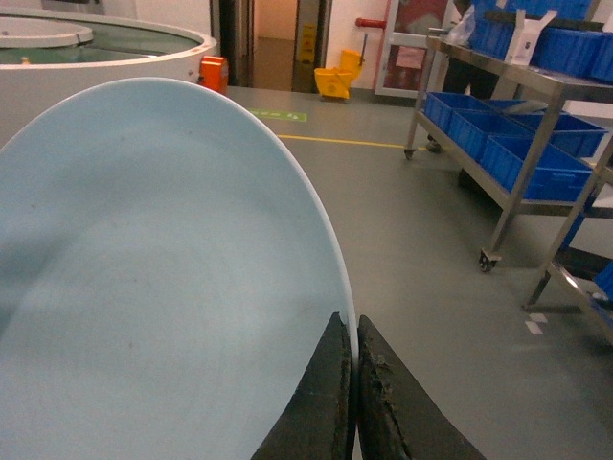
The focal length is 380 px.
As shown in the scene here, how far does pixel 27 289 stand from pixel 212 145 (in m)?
0.095

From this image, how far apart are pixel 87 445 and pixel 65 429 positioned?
0.035 ft

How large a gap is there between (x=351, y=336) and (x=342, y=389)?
16mm

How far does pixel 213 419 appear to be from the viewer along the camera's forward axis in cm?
11.5

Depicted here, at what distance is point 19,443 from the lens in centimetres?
13.0

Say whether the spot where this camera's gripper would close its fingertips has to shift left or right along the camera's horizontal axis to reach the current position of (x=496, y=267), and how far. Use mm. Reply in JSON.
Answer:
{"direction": "right", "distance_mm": 918}

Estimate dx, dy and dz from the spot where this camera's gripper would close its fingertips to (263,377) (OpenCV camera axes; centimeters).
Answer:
(-2.3, 1.8, 1.2)

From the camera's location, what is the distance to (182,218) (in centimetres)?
13.7

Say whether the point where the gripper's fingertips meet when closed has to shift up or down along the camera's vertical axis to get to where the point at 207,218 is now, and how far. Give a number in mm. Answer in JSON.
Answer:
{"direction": "up", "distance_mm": 30}

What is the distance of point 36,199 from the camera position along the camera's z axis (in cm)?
15.0

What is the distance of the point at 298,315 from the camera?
109 mm

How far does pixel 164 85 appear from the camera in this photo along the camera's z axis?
124mm

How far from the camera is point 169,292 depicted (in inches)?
5.22

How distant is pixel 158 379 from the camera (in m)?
0.126

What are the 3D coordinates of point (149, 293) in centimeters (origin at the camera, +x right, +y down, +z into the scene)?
(-5.7, 1.9, 13.6)

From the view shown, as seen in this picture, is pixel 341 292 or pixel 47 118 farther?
pixel 47 118

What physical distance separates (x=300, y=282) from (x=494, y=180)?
1995 mm

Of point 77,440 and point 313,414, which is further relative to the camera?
point 77,440

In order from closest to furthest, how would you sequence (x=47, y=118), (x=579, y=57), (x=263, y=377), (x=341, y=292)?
(x=341, y=292)
(x=263, y=377)
(x=47, y=118)
(x=579, y=57)

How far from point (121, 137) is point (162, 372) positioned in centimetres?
8.6

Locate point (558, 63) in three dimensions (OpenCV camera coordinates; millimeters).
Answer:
(1166, -825, 1790)

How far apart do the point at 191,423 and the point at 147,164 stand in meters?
0.091

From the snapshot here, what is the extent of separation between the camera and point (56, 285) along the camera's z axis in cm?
15.0

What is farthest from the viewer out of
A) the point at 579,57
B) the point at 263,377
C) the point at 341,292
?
the point at 579,57

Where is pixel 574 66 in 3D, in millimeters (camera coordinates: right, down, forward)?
(1185, -777, 1713)

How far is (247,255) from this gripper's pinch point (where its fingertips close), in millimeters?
42

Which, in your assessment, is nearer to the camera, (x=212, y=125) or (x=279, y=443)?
(x=279, y=443)
